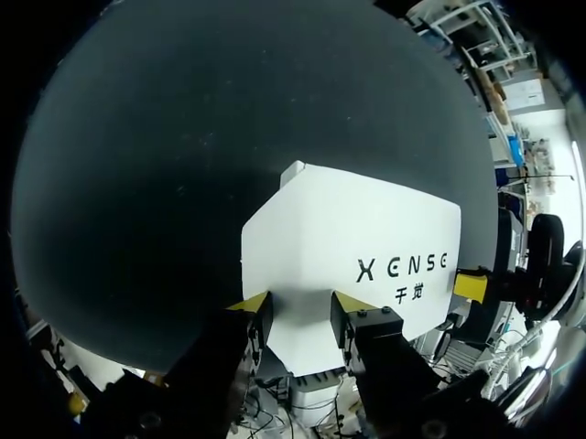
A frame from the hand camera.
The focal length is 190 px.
What's the z-distance of the white box at [357, 247] from the camera? 121 mm
Is the point at [249, 173] at less than 300 mm from the camera? (yes/no) yes
What's the range from the camera to the point at [210, 155]? 124 mm
Say the depth of the point at [312, 385]. 691 mm
Is the point at [174, 222] less than 50 mm out from the lens? (yes/no) no
Depth to the point at [230, 165], please. 130 mm
